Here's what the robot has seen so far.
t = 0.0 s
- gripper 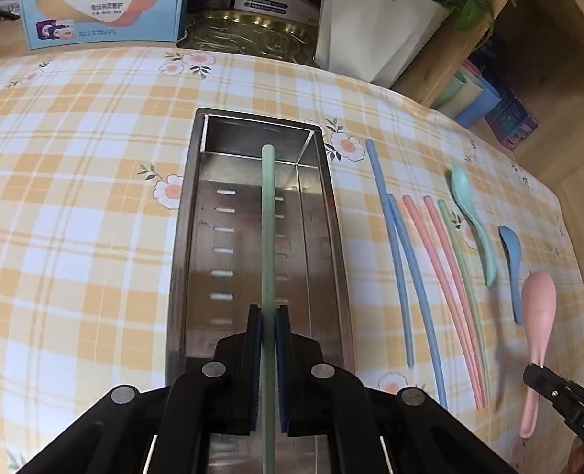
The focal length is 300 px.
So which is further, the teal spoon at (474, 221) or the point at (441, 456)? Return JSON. {"value": "teal spoon at (474, 221)"}
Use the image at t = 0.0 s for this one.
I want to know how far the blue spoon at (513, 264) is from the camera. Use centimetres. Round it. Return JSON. {"value_cm": 30}
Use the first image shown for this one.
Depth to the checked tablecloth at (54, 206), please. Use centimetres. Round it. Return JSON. {"value_cm": 16}
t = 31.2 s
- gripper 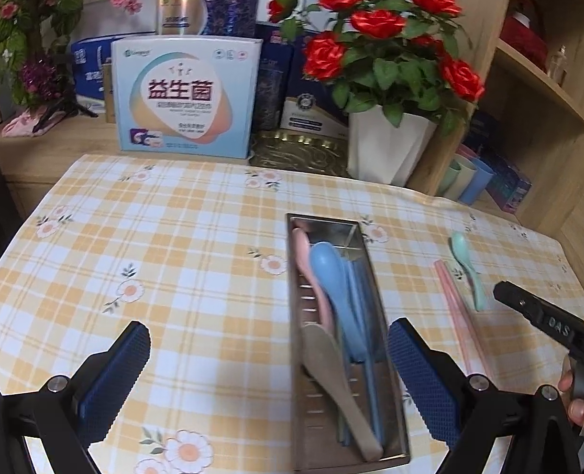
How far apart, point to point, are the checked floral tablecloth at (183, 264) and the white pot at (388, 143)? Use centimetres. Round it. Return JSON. {"value_cm": 38}
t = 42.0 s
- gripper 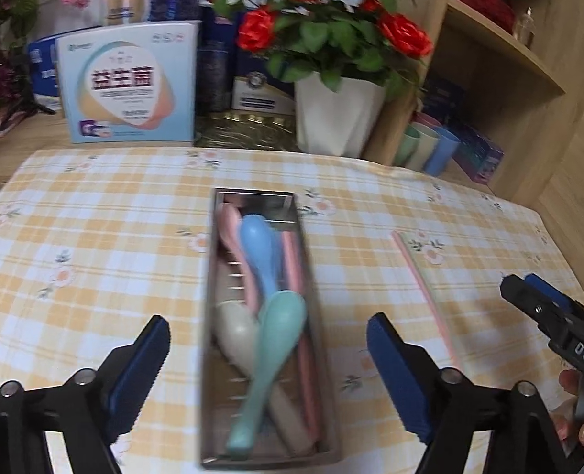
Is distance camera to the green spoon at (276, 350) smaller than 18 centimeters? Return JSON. {"value": false}
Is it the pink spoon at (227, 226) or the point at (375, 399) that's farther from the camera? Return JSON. {"value": "pink spoon at (227, 226)"}
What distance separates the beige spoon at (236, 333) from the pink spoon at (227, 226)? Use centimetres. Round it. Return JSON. {"value_cm": 13}
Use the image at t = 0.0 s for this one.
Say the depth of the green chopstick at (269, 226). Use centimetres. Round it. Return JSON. {"value_cm": 14}
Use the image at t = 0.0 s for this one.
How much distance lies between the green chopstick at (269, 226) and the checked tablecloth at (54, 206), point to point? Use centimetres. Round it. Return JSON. {"value_cm": 17}
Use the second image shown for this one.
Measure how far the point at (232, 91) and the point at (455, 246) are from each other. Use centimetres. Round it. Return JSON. {"value_cm": 47}
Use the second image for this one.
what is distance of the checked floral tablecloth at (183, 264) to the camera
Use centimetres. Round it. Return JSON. {"value_cm": 32}
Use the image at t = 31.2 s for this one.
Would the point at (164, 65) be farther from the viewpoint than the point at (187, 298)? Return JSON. {"value": true}
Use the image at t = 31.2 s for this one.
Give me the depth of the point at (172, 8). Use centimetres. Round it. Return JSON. {"value_cm": 42}
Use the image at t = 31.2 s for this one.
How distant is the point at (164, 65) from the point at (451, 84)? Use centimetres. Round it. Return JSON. {"value_cm": 46}
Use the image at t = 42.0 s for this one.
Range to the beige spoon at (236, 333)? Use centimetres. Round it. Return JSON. {"value_cm": 24}
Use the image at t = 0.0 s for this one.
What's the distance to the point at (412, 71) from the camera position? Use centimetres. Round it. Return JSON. {"value_cm": 37}
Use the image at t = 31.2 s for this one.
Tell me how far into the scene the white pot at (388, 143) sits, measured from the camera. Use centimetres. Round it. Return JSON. {"value_cm": 47}
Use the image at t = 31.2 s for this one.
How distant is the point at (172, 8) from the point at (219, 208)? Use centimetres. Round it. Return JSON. {"value_cm": 45}
